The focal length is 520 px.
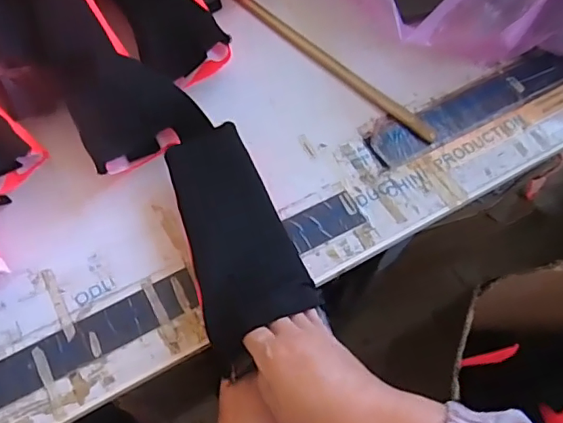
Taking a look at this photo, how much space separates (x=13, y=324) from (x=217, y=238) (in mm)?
200

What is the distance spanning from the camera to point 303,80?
0.585 metres

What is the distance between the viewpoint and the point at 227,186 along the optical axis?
0.493m

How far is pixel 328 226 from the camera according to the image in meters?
0.523

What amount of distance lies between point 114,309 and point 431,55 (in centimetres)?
41.3

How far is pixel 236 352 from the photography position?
419 mm

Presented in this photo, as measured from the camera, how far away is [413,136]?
1.851 ft

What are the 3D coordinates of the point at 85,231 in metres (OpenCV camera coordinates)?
(-0.195, 0.020, 0.506)

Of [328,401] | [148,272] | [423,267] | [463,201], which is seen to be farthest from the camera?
[423,267]

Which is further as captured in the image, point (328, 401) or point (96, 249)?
point (96, 249)

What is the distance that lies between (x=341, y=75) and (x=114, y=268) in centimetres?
32.5

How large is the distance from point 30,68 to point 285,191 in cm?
29.5

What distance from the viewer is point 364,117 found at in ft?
1.881

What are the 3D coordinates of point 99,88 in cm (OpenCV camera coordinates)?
(-17.5, -11.8, 48.5)

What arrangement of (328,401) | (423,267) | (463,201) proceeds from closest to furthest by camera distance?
1. (328,401)
2. (463,201)
3. (423,267)

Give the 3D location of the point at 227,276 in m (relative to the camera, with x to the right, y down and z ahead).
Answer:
(-0.048, 0.057, 0.461)

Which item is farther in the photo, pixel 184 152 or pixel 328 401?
pixel 184 152

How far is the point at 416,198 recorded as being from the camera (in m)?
0.542

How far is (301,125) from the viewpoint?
22.33 inches

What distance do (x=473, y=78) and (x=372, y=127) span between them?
137mm

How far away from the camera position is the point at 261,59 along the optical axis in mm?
594

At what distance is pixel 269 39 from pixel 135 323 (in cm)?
35.1

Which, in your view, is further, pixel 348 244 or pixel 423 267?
pixel 423 267
